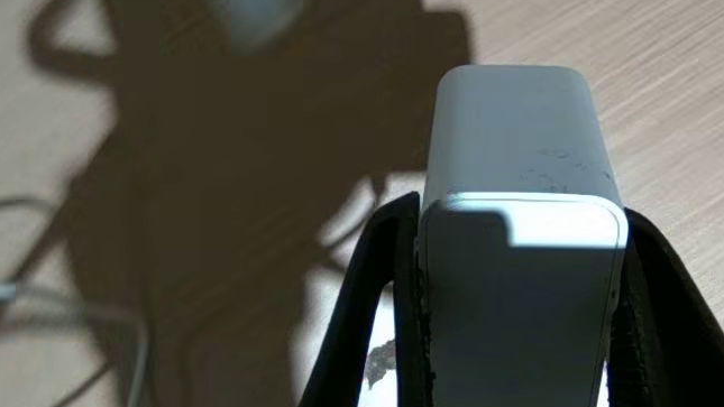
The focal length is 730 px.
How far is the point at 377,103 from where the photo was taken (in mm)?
277

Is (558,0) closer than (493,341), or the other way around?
(493,341)

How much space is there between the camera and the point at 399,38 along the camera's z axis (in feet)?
0.906

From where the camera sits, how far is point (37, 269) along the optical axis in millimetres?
290

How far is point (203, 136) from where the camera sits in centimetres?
28.3

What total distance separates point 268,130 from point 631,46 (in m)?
0.140

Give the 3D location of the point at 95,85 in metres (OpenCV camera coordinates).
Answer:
(-0.096, -0.043, 0.285)

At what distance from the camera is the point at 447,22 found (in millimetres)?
275

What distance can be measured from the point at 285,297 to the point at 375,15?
0.111 meters

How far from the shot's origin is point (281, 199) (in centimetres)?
28.2

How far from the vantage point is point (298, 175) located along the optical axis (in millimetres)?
281

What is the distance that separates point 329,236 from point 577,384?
17.1 cm

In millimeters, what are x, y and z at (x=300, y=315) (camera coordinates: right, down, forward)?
(-23, 43, 284)

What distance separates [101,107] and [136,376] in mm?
103

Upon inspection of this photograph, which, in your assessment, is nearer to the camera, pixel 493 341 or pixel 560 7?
pixel 493 341

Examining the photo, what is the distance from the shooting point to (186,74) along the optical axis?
11.12 inches
